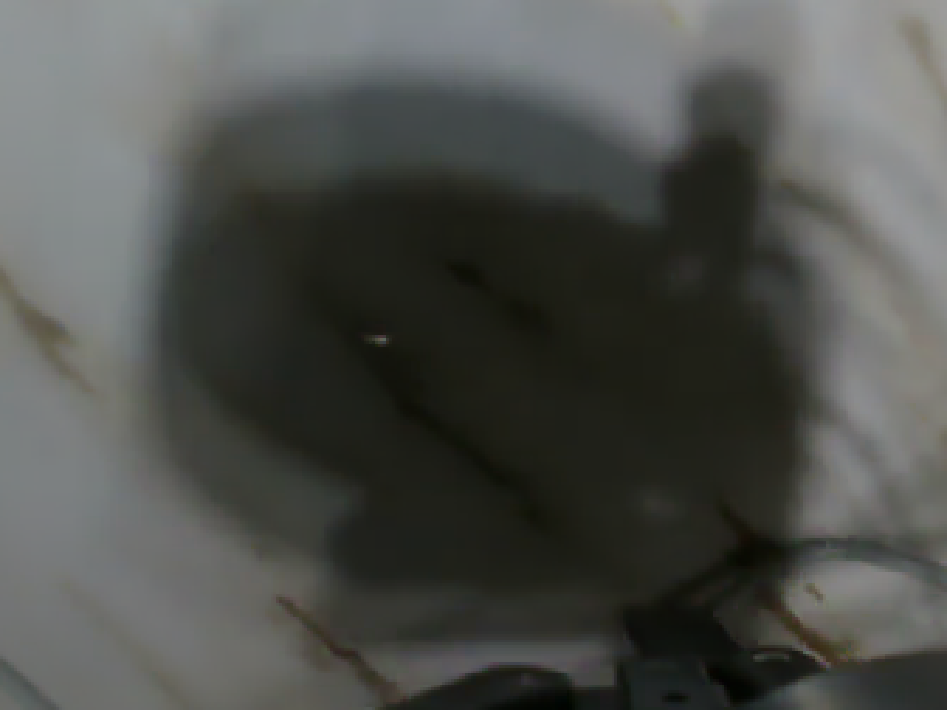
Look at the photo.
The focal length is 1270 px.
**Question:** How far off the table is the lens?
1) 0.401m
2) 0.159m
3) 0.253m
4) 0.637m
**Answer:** 1

